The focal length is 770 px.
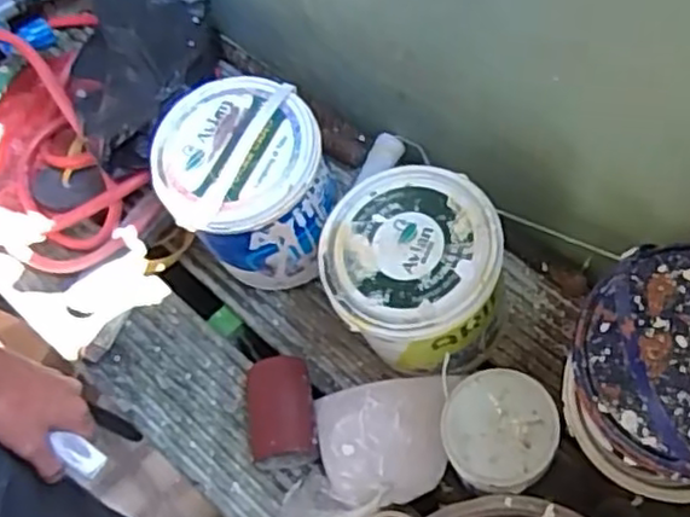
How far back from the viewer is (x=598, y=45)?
57.7 centimetres

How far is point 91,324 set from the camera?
963mm

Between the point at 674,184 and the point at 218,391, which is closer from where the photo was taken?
the point at 674,184

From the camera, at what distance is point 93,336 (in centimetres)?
95.5

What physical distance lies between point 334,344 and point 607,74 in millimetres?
466

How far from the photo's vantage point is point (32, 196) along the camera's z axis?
1.048 metres

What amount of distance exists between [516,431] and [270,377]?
0.969 ft

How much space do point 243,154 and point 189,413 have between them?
31.3 cm

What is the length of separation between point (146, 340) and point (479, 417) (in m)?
0.447

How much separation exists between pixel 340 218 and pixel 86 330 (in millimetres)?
388

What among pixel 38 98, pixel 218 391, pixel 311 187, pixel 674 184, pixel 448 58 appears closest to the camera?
pixel 674 184

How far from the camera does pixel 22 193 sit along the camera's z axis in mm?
1052

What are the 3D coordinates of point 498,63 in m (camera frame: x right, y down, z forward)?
(0.139, -0.175, 0.684)

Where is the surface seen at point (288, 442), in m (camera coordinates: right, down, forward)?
(-0.058, 0.195, 0.830)

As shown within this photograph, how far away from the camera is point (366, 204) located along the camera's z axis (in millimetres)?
768

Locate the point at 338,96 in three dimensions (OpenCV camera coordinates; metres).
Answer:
(-0.005, -0.209, 0.997)

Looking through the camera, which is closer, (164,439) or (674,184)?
(674,184)

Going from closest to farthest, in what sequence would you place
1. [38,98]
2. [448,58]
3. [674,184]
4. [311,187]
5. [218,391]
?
1. [674,184]
2. [448,58]
3. [311,187]
4. [218,391]
5. [38,98]

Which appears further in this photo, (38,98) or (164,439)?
(38,98)

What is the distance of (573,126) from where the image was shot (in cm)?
68.1

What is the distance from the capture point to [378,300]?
2.400 ft

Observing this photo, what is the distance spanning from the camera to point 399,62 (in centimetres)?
81.5

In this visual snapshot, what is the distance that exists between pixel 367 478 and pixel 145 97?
485 millimetres
